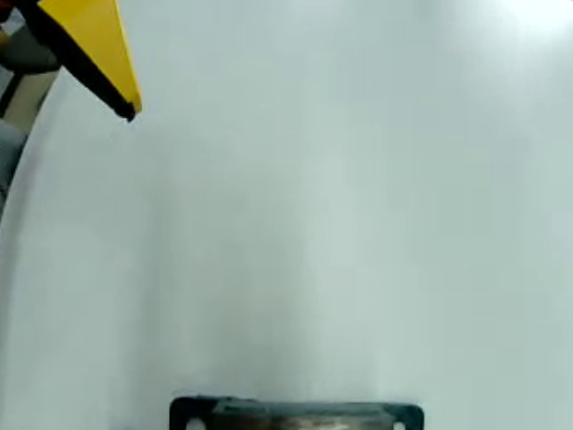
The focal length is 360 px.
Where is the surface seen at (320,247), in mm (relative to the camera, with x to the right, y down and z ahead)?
(20, 19, 209)

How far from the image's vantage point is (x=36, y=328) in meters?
0.184

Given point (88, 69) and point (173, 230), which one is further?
point (173, 230)

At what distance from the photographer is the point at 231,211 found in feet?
0.715

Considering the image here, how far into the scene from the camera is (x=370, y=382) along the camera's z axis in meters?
0.177

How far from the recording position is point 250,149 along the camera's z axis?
238 mm

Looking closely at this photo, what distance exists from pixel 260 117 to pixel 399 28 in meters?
0.183

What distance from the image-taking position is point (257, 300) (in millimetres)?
195

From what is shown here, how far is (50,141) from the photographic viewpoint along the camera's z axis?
0.247 m

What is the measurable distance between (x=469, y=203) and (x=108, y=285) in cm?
23.9

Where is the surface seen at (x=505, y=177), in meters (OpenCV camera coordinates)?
(0.164, -0.039, 0.241)

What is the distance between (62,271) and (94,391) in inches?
3.17

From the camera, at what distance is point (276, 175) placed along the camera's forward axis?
0.753 feet

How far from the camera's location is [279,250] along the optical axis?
20.8 centimetres

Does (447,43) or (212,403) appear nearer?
(212,403)

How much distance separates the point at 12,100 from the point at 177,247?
5.607ft

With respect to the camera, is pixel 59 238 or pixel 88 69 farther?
pixel 59 238

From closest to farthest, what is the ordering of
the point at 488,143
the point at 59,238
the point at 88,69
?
the point at 88,69 < the point at 59,238 < the point at 488,143

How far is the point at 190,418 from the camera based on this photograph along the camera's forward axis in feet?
0.529

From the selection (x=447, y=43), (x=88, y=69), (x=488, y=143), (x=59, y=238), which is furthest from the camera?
(x=447, y=43)

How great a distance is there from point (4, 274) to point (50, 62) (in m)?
0.915

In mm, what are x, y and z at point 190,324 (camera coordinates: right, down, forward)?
(-53, 59, 188)

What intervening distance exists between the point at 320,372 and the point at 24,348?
7.41 inches
